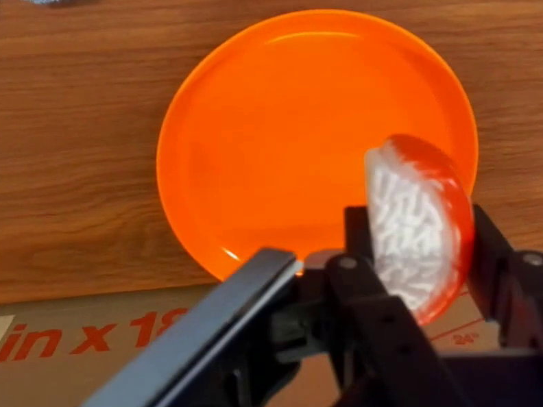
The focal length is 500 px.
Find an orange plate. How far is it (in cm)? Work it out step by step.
Location: (323, 82)
Opposite edges: (160, 195), (450, 69)
Span in pixels = √((450 − 160)² + (195 − 69)²) = 316 px
Real span ≈ 17.8 cm
Depth = focal length × real span ÷ span in pixels = 500 × 17.8 ÷ 316 = 28.2 cm
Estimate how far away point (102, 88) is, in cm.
27.7
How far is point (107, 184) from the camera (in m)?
0.302
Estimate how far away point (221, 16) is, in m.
0.267
